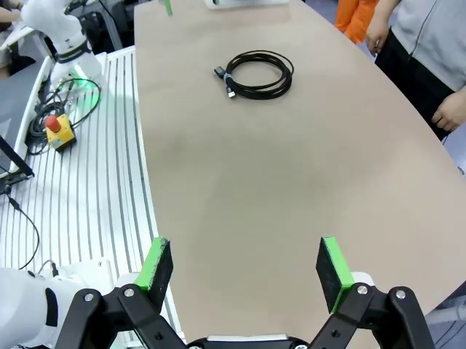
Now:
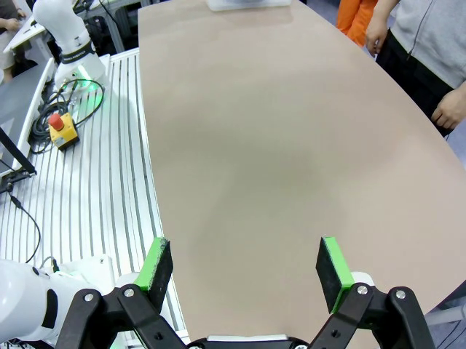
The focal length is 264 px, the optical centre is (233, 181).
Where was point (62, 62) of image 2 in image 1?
[58, 62]
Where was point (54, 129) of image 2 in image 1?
[51, 130]
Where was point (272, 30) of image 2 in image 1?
[270, 29]
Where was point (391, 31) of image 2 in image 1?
[392, 31]
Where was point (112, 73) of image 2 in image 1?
[109, 71]
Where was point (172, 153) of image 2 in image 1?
[169, 158]
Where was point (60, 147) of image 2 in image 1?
[57, 149]
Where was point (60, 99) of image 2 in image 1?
[57, 99]
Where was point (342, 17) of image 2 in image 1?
[341, 13]
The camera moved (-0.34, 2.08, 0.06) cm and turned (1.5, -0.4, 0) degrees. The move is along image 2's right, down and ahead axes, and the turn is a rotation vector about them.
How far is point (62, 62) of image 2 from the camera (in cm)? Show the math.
Match in image 1: (58, 62)
Lens distortion: too large to triangulate
Depth by eye ≈ 71.8 cm
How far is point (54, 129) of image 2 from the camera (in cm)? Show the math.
Match in image 1: (51, 130)
Lens distortion: too large to triangulate
Depth by eye ≈ 60.8 cm
